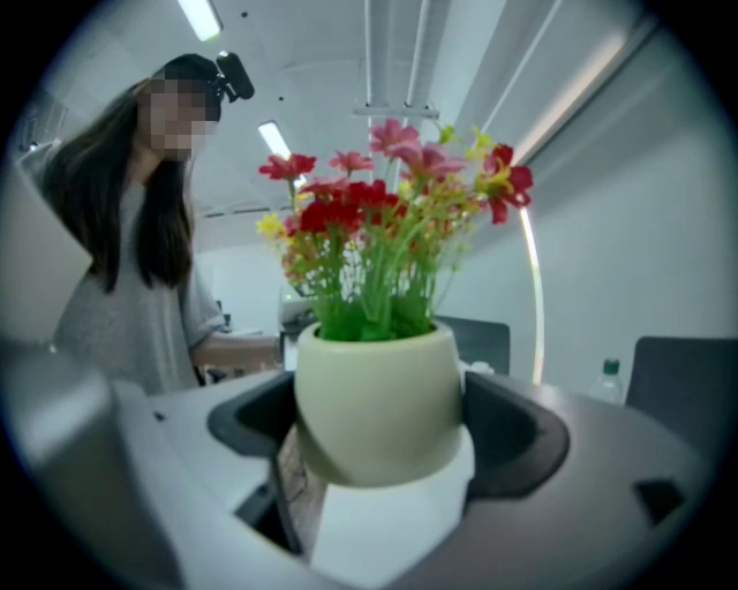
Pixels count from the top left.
Looking at this photo, what's the depth of the surface at x=218, y=251? Tell me briefly.
It's about 11.9 feet away.
Compare the depth of the surface at x=323, y=163 and the surface at x=476, y=338. Which is farther? Tell me briefly.
I think the surface at x=323, y=163.
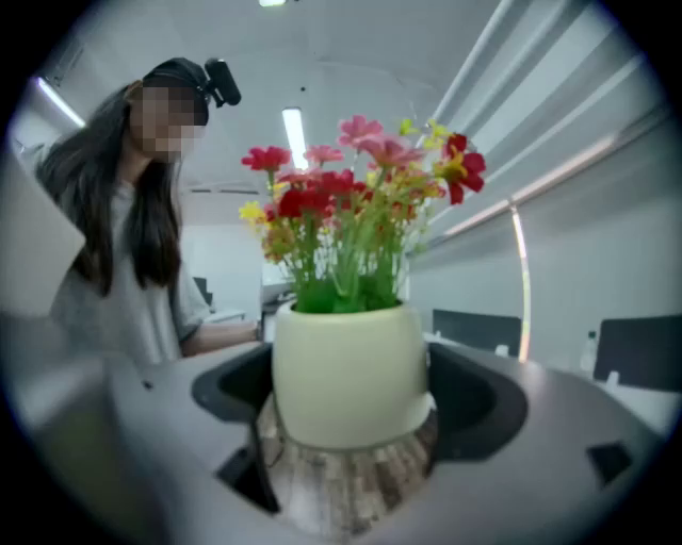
Looking at this photo, what's the depth of the surface at x=318, y=400? Tell me briefly.
It's about 0.2 feet away.
Compare the depth of the surface at x=337, y=409 and the surface at x=221, y=256. Which is farther? Tell me briefly.
I think the surface at x=221, y=256.
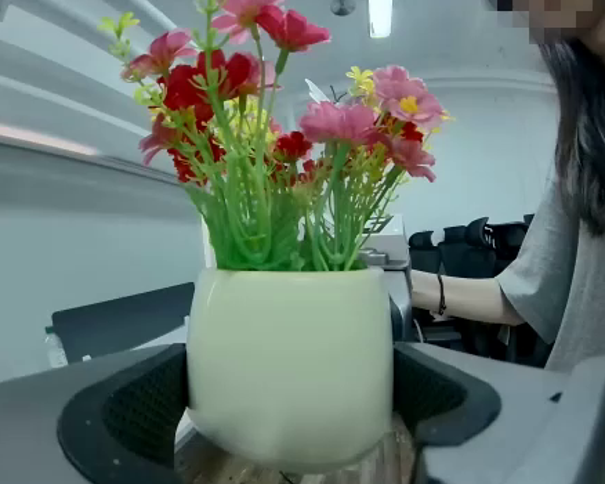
Looking at this photo, what's the depth of the surface at x=481, y=259? Tell me briefly.
It's about 3.7 feet away.
Compare the depth of the surface at x=131, y=197 and the surface at x=287, y=293. Which is farther? Tell me briefly.
I think the surface at x=131, y=197.
